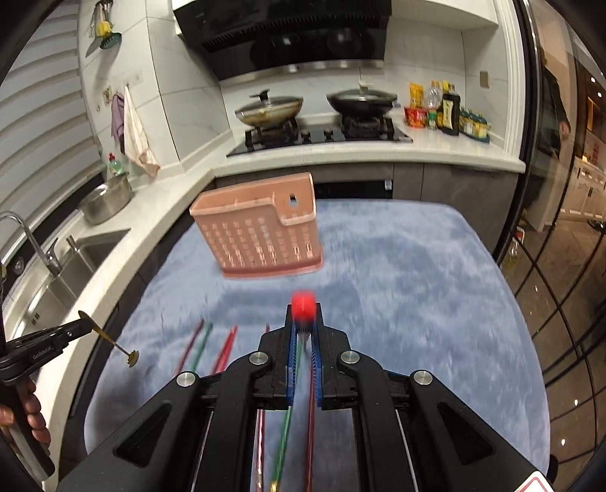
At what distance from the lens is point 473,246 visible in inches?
14.57

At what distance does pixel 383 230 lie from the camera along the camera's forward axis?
0.447 metres

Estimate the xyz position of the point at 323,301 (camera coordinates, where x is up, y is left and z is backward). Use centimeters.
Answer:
(-6.9, -2.8, -34.0)

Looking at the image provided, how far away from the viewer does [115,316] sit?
14.70 inches

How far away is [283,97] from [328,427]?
115.2cm

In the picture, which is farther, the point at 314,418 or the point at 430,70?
the point at 430,70

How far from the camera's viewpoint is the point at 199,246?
0.506 m

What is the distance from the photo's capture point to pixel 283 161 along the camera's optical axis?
784 millimetres

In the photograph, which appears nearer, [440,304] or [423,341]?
[423,341]

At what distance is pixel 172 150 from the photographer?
0.769 meters

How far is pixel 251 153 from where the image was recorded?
0.859 m

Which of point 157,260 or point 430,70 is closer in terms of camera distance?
point 157,260

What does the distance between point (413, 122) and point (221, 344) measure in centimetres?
124.6

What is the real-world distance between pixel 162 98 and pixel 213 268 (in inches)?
29.29

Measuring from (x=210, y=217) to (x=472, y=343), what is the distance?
0.410 metres

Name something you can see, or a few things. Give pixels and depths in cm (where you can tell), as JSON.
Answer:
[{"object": "red chopstick", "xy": [303, 304]}, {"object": "blue cloth", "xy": [416, 284], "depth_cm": 32.7}, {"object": "slim gold fork", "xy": [113, 342]}]

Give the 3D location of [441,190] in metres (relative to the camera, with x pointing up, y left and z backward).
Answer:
(0.254, -0.543, -0.796)

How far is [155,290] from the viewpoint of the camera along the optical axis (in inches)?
16.47
